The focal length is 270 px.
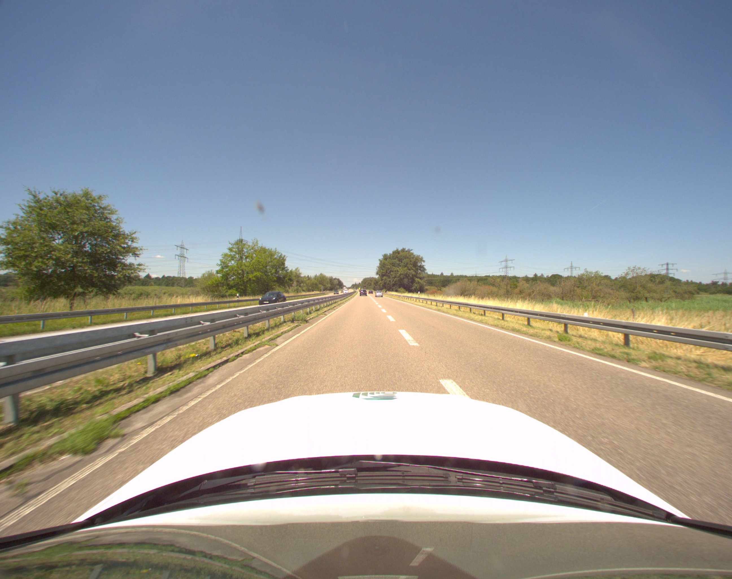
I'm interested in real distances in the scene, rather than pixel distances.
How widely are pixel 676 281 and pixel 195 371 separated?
68003mm

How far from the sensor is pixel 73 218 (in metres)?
20.3

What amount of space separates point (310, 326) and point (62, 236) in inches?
985

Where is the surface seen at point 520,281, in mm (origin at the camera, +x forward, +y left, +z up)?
(56140, -30537, 1326)

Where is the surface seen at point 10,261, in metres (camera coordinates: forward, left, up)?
(18.81, 24.74, 1.78)

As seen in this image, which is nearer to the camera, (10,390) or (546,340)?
(10,390)

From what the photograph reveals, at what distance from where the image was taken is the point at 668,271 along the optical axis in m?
47.7

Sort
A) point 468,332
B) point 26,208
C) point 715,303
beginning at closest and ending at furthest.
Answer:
point 468,332 → point 26,208 → point 715,303

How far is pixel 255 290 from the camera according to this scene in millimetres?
63440

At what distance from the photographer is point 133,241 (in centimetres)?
2516

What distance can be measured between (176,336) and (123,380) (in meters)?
1.01

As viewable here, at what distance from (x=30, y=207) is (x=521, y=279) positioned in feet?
230

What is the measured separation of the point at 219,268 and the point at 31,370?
183 ft

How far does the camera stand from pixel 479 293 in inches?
2059

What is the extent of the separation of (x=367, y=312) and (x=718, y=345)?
15880 mm

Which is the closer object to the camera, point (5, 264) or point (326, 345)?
point (326, 345)

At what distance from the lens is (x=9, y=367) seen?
2818mm

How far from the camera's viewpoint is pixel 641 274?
45.8 metres

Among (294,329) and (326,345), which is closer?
(326,345)

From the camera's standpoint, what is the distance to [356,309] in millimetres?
21925

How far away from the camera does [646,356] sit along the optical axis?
19.0ft

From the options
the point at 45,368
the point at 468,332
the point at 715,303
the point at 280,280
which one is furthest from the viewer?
the point at 280,280

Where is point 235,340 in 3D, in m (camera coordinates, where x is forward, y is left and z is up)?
(8.03, 3.97, -1.52)
